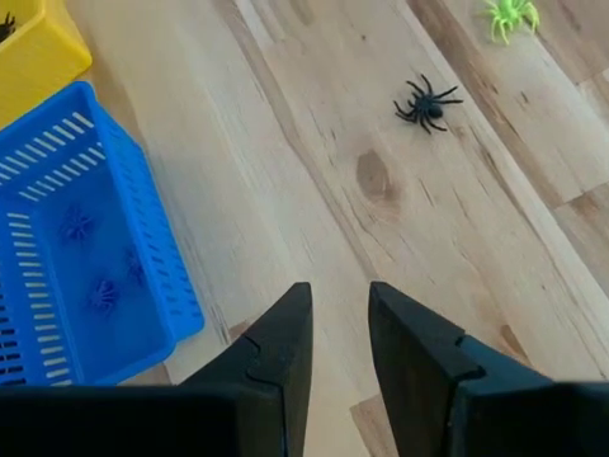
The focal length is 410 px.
> In this image, would the black spider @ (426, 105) be right or left of the blue basket @ (76, 311)?
Right
> In the wrist camera image, which vertical direction is the black spider from the blue basket @ (76, 311)? Reply with down or up.
Up
